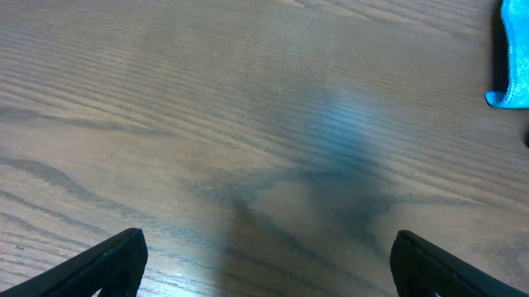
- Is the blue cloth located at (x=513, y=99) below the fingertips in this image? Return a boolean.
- False
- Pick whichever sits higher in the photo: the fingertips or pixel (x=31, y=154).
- Pixel (x=31, y=154)
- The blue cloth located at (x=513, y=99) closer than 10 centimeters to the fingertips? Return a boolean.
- False
